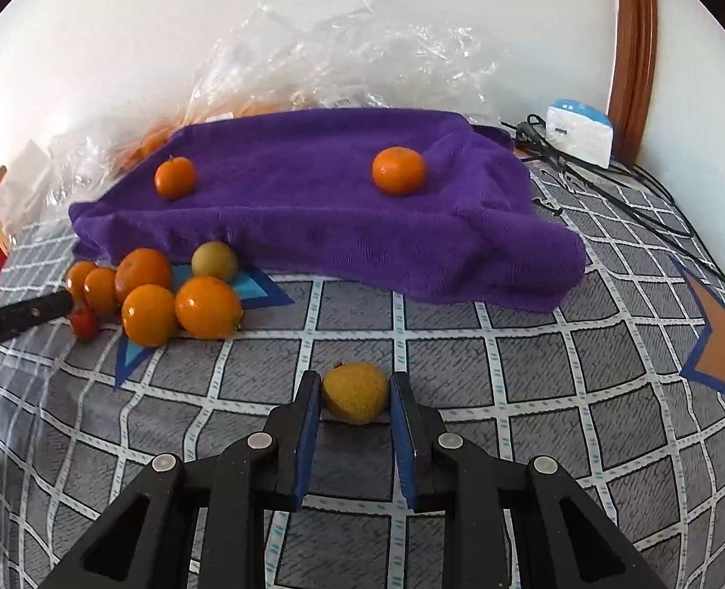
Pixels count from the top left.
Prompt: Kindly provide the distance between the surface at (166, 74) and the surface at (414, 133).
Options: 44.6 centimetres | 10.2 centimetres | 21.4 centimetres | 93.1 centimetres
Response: 44.6 centimetres

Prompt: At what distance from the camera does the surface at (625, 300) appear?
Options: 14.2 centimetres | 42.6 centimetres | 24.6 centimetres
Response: 14.2 centimetres

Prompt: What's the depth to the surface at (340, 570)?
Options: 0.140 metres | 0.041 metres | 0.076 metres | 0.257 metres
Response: 0.076 metres

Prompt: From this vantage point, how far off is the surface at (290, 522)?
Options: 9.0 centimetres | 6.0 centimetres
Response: 9.0 centimetres

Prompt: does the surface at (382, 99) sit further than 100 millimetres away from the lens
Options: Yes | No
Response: Yes

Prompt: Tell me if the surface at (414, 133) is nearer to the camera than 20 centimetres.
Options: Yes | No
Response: No

